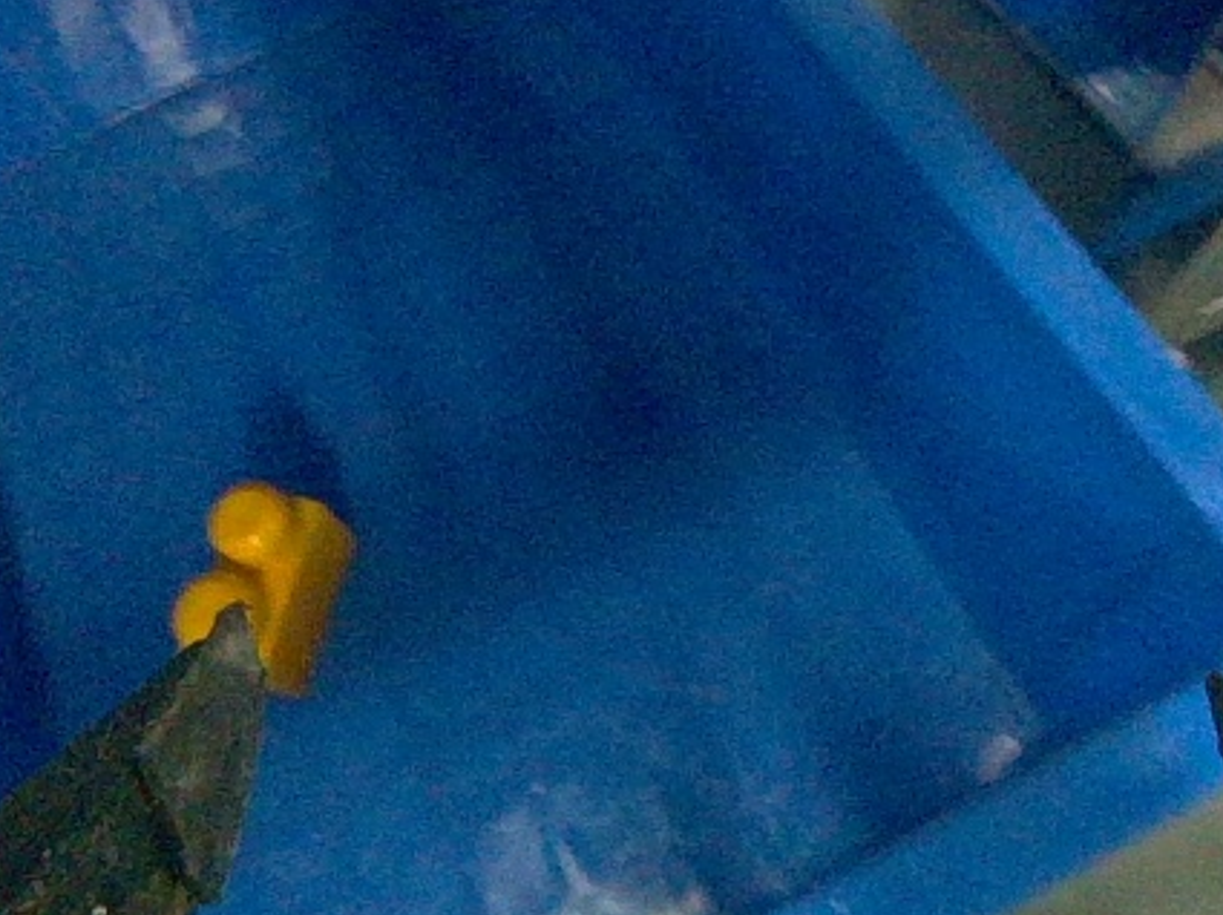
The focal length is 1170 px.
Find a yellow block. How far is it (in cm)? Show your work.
Pixel: (271, 579)
Endpoints: (214, 564), (332, 610)
Size in pixels = sqrt((332 - 214)^2 + (610 - 564)^2) = 127 px
Real size: about 4.4 cm
Distance from the camera = focal length * real size / size in pixels = 1170 * 4.4 / 127 = 40.5 cm
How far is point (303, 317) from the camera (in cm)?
48.8
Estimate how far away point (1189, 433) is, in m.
0.233
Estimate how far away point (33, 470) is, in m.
0.476
